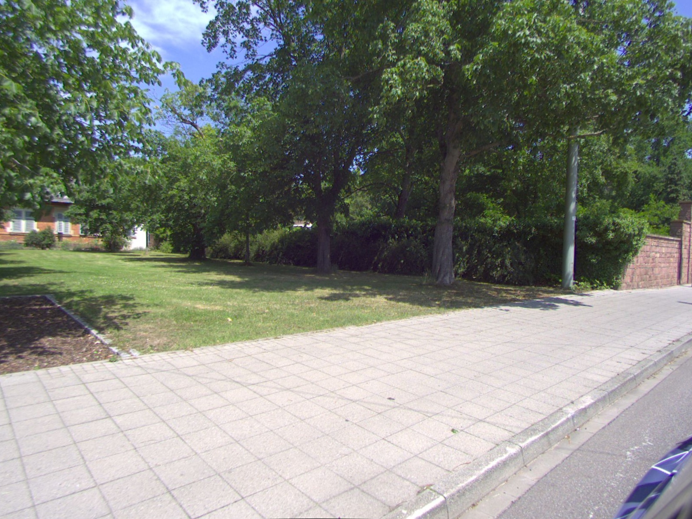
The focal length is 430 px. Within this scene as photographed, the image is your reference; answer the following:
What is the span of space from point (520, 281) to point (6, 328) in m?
14.8

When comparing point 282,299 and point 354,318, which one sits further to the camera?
point 282,299

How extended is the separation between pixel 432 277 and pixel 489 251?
4003 mm

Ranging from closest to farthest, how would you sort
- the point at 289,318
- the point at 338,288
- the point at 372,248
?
1. the point at 289,318
2. the point at 338,288
3. the point at 372,248

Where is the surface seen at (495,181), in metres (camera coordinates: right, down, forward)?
(9.97, -5.00, 29.28)

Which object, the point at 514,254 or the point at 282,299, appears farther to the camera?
the point at 514,254

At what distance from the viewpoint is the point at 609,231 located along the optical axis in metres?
14.7

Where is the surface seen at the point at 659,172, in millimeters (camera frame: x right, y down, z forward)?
(39082, -10513, 56018)

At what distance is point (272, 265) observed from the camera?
22447 mm

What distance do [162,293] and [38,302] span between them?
234cm

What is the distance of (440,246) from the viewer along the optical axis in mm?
13720

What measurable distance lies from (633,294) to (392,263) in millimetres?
10538

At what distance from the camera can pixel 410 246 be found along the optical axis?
18.9m

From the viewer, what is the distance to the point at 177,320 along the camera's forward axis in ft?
21.8

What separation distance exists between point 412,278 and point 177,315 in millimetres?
10730

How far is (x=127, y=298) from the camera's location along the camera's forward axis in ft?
27.8

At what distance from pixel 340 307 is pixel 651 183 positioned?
6536 cm

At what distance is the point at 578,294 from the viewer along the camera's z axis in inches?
494

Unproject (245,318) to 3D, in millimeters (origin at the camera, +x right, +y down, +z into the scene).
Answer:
(-1666, 942, 7004)

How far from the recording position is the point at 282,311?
7.95 meters

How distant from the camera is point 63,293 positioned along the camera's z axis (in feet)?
29.6

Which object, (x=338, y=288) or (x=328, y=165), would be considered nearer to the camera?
(x=338, y=288)

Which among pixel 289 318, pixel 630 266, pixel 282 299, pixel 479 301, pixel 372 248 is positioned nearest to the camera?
pixel 289 318
